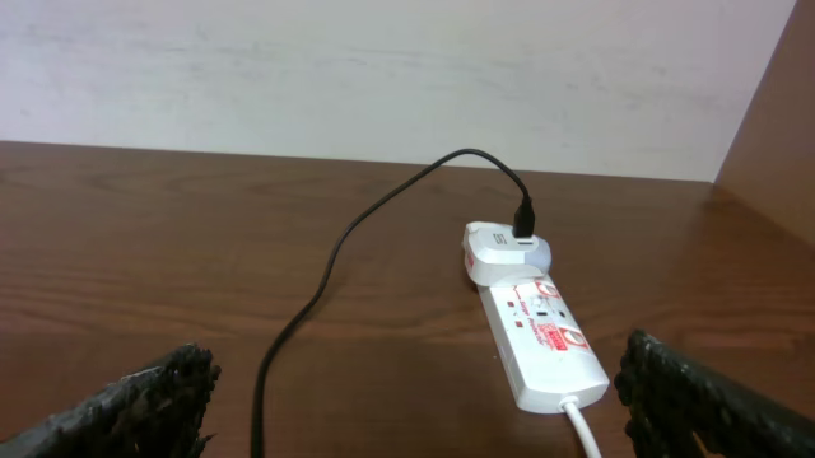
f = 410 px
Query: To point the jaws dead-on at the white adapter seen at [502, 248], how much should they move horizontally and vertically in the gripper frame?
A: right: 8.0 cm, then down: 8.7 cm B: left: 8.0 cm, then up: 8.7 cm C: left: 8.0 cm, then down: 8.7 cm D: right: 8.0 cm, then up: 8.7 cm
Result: A
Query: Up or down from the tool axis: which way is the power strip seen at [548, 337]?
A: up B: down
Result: B
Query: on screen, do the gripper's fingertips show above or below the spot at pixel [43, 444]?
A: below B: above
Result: B
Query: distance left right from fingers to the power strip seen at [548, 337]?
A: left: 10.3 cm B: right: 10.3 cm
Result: B
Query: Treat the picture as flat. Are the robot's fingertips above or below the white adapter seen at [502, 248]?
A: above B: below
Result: B
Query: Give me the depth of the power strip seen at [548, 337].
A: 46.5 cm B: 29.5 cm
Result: B
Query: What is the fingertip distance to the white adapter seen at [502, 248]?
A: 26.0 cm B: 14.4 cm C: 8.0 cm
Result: A
